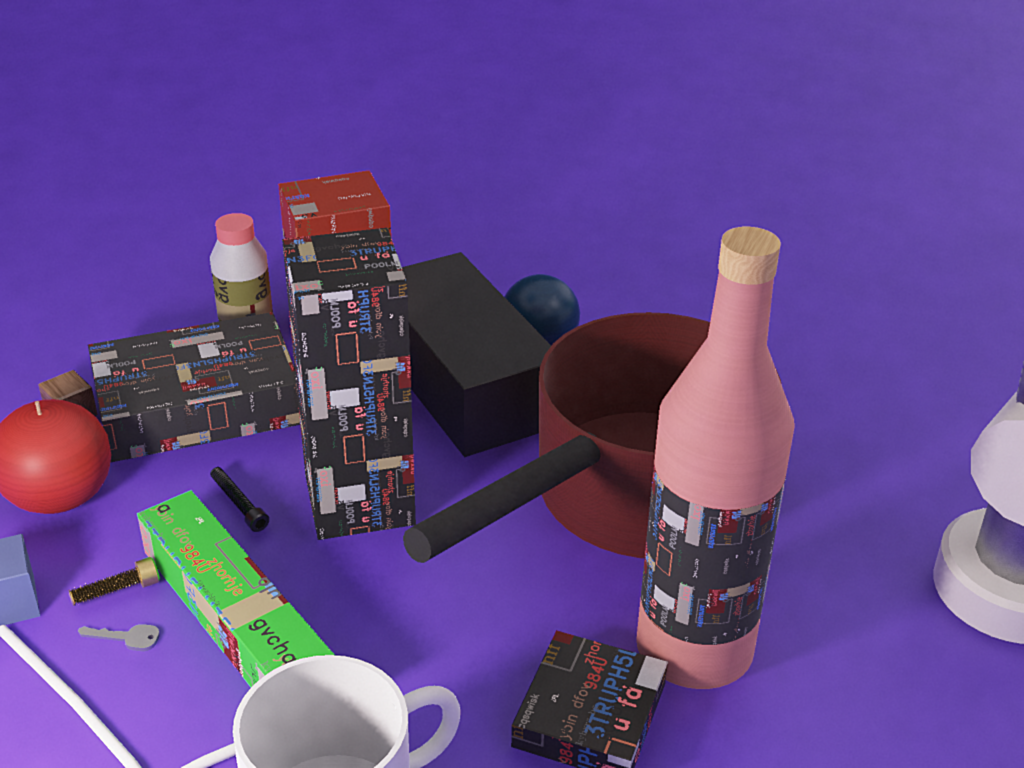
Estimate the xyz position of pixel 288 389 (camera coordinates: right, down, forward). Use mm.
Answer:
(-170, 4, 1030)

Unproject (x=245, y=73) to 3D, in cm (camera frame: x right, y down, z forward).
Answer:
(-31.2, -36.4, 158.5)

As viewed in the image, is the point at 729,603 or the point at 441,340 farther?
the point at 441,340

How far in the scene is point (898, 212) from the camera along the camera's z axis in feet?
4.400

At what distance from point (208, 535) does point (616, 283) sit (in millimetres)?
483

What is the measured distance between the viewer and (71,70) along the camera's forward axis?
5.197ft

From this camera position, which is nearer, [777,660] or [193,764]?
[193,764]

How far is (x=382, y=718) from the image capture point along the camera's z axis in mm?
760

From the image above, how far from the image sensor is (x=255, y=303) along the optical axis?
112.2 centimetres

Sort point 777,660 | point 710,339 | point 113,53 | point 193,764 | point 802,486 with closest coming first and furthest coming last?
1. point 710,339
2. point 193,764
3. point 777,660
4. point 802,486
5. point 113,53

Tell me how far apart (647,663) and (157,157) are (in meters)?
0.840

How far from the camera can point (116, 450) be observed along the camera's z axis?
1008 mm

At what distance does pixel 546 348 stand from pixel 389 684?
1.189 ft

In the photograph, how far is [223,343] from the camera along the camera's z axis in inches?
42.13

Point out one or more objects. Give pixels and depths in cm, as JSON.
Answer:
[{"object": "bottle", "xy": [239, 269], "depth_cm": 109.9}, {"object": "ball", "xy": [546, 305], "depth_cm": 109.1}]

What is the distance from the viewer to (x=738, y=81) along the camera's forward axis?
1588 mm

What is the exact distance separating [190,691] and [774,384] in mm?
404

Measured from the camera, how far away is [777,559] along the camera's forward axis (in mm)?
941
